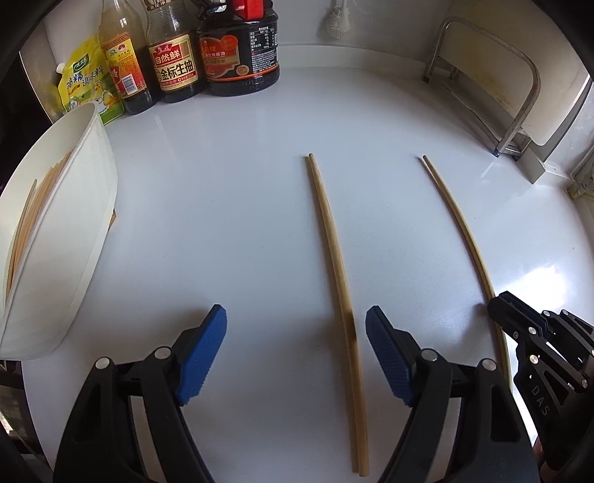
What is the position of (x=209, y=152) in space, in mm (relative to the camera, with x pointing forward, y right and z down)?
(184, -80, -88)

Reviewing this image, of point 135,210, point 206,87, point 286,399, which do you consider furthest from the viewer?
point 206,87

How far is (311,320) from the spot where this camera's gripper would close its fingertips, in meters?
0.01

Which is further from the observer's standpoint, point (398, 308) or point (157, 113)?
point (157, 113)

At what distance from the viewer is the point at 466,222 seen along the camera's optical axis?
0.522 ft

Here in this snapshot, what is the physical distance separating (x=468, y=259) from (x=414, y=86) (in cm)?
31.9

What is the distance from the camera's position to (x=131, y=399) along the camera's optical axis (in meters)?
0.10

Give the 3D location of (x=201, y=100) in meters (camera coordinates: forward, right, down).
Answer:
(0.232, -0.125, -0.194)

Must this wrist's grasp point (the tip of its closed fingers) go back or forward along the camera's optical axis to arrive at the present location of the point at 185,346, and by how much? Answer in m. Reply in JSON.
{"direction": "back", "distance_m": 0.053}

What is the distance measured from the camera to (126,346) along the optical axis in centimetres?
11.2

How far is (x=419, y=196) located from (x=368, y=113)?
124mm

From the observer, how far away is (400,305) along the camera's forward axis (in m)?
0.13

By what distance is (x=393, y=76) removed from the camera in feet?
0.94

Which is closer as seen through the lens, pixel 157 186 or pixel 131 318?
pixel 131 318

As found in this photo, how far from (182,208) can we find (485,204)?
281 mm

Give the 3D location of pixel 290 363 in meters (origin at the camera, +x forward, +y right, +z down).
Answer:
(0.116, -0.004, 0.064)

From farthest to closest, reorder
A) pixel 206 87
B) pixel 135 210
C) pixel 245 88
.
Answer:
1. pixel 206 87
2. pixel 245 88
3. pixel 135 210

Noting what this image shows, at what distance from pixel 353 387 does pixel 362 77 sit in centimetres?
38.8

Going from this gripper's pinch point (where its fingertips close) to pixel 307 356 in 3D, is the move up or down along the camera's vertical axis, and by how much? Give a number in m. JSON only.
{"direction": "down", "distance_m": 0.026}

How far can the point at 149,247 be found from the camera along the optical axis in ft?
0.47

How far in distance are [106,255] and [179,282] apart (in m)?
0.08

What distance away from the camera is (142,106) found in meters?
0.23

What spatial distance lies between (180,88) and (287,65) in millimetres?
171

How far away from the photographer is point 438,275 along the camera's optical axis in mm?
139

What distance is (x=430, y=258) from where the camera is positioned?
14.4cm

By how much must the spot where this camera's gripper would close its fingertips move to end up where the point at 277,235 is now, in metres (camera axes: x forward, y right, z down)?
(0.019, -0.012, -0.043)

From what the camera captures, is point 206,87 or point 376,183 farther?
point 206,87
